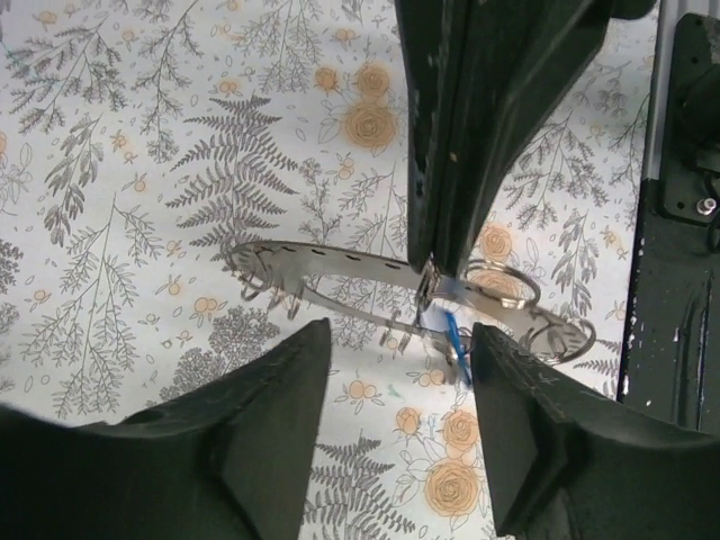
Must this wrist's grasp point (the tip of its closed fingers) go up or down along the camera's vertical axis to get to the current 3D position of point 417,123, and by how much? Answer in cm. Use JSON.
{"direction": "up", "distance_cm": 4.9}

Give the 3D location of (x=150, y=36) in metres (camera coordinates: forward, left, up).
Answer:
(0.423, 0.175, 0.196)

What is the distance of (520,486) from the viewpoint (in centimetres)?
7.9

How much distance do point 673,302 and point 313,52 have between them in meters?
0.365

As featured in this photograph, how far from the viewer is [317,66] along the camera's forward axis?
0.416m

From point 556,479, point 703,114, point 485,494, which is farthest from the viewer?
point 703,114

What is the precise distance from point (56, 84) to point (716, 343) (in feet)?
1.874

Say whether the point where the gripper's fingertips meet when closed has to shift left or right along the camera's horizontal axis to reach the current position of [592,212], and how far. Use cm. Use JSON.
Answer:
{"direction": "right", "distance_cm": 18.2}

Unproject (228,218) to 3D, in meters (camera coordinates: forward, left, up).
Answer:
(0.388, 0.101, 0.040)

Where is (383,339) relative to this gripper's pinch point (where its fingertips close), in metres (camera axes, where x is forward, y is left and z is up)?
(0.218, -0.007, -0.032)

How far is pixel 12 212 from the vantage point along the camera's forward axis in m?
0.392

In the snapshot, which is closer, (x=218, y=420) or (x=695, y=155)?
(x=218, y=420)

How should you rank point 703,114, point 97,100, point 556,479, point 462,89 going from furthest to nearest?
1. point 97,100
2. point 703,114
3. point 462,89
4. point 556,479

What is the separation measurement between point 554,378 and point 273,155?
0.342 m

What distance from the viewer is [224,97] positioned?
16.17 inches

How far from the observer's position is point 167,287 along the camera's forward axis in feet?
1.238

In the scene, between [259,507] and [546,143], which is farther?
[546,143]

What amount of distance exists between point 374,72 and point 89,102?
0.233 m

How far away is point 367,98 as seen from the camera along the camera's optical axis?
40.9 centimetres

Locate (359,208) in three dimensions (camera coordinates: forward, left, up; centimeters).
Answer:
(38.9, 0.0, 4.9)

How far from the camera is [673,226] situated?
38.1cm

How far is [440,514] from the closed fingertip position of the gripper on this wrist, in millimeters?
250

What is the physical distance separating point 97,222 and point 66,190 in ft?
0.119

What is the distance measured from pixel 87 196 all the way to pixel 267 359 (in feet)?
1.146

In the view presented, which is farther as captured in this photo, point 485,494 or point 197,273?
point 197,273

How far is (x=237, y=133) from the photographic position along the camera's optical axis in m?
0.404

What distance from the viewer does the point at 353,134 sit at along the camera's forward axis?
1.321ft
